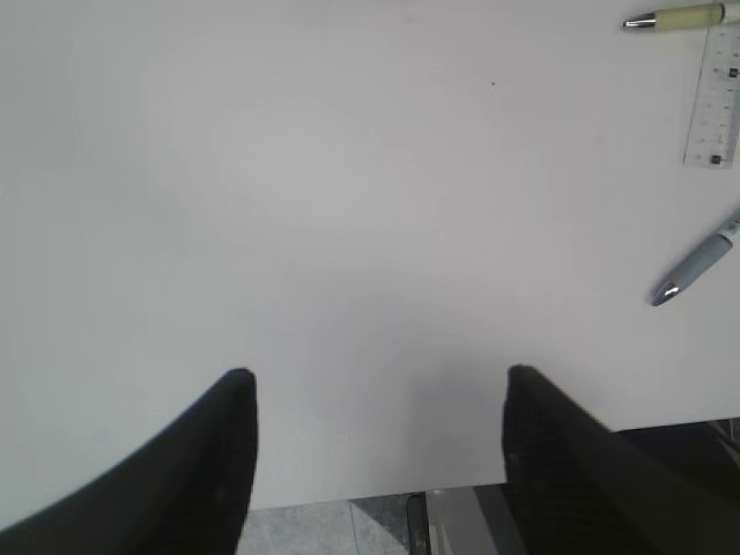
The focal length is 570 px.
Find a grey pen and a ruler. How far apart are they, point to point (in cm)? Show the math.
Grey pen: at (718, 243), depth ≈ 33.6 cm
Ruler: at (715, 116), depth ≈ 34.1 cm
Difference across the image ≈ 7.6 cm
Depth difference = 34.1 - 33.6 = 0.5 cm
Total distance = √(difference across the image² + depth difference²) = √(7.6² + 0.5²) = 7.6 cm
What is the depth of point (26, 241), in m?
0.35
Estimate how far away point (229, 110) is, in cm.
34.7
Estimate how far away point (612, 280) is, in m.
0.35
